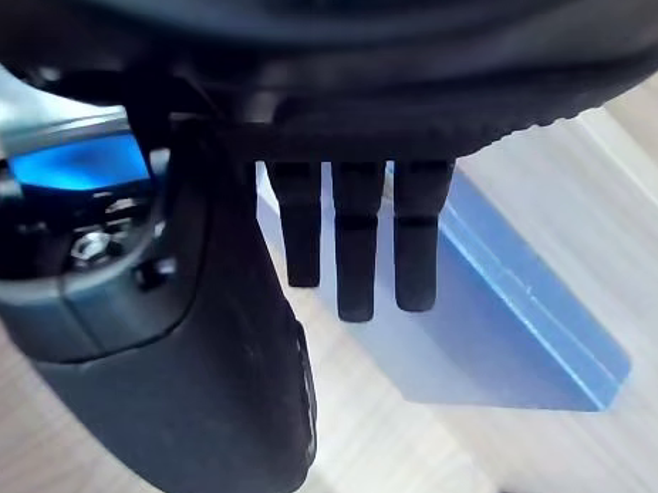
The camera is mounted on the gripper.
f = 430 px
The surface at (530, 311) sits 8 inches from the camera.
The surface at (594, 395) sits 8 inches from the camera.
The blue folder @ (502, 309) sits 9 inches from the camera.
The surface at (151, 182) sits 2 inches from the camera.
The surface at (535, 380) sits 9 inches from the camera.
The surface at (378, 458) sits 18 inches from the camera.
